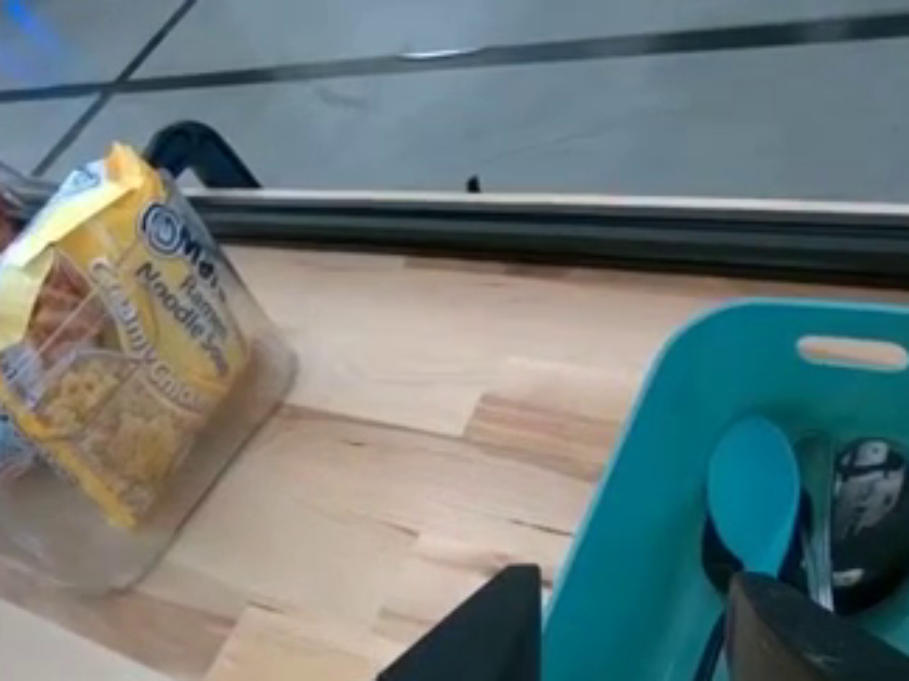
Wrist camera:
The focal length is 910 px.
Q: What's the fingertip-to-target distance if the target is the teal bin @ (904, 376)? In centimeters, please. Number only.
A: 19.7
